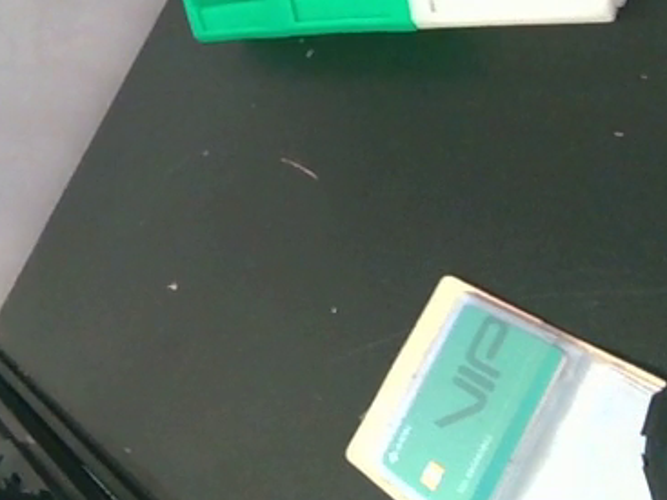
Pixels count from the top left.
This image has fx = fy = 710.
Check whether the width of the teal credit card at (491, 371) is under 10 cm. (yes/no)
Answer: yes
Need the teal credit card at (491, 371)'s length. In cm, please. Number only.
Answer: 9
